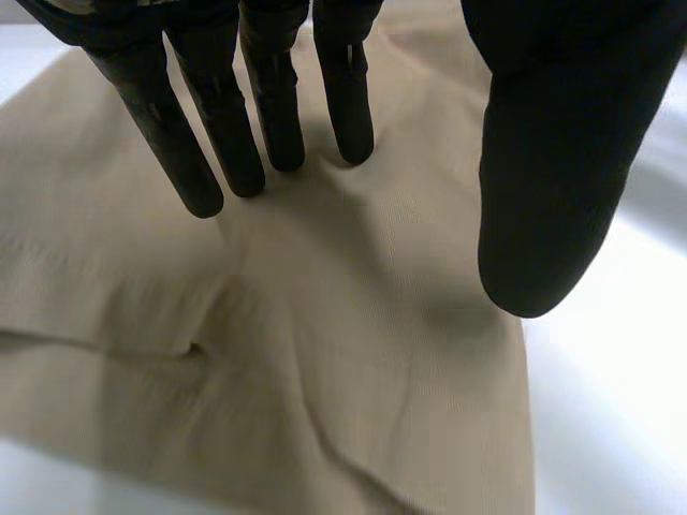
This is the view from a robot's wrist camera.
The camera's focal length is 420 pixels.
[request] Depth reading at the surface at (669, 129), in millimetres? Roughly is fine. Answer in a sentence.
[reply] I'd estimate 385 millimetres.
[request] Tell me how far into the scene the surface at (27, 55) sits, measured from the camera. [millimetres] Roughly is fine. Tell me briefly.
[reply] 493 millimetres or so.
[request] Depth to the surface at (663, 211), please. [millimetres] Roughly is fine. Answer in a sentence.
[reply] That's 285 millimetres.
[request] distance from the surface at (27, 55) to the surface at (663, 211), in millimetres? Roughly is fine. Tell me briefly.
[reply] Close to 661 millimetres.
